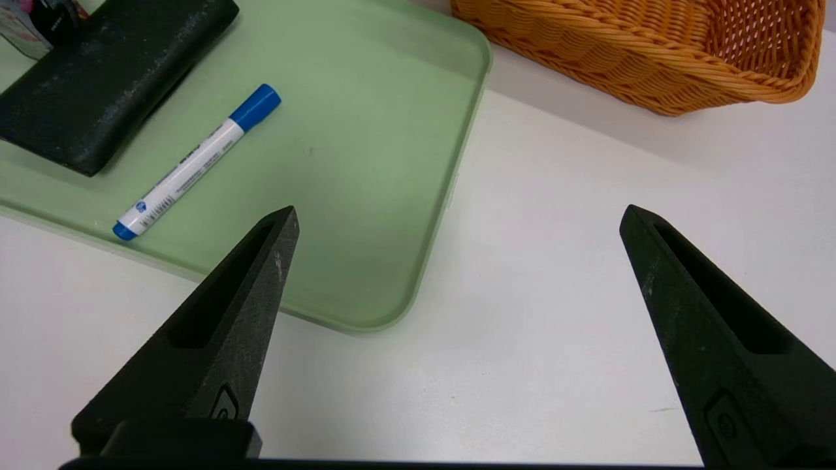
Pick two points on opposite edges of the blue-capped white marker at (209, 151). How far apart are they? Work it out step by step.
Real size: about 14.4 cm
Edges: (118, 237), (275, 90)
Apparent size = sqrt((275 - 118)^2 + (237 - 90)^2) = 215 px
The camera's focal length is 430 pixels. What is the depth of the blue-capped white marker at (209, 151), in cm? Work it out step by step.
Distance = focal length * real size / apparent size = 430 * 14.4 / 215 = 28.8 cm
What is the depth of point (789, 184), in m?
0.366
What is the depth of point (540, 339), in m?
0.300
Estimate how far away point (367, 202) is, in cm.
31.0
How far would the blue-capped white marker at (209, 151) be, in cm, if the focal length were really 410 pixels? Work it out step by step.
Distance = focal length * real size / apparent size = 410 * 14.4 / 215 = 27.5 cm
